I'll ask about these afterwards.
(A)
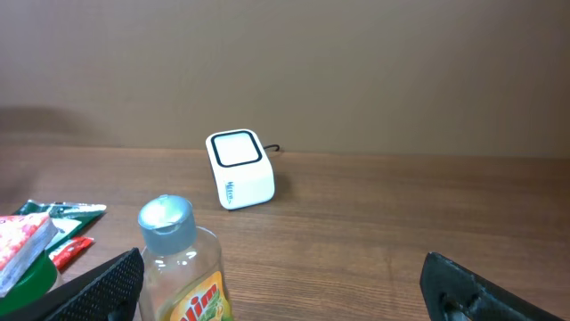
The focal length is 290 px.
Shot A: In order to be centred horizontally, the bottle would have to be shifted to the right.
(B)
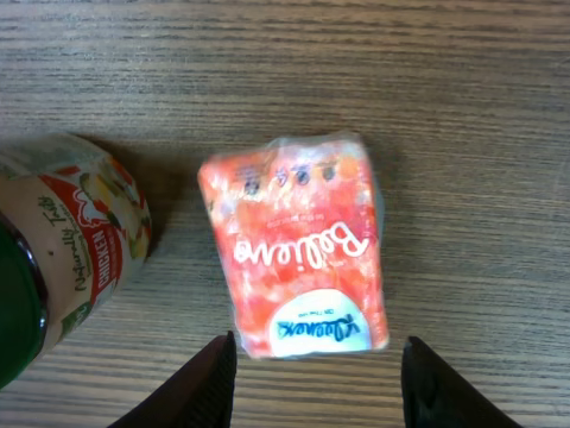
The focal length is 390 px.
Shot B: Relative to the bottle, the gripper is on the right.
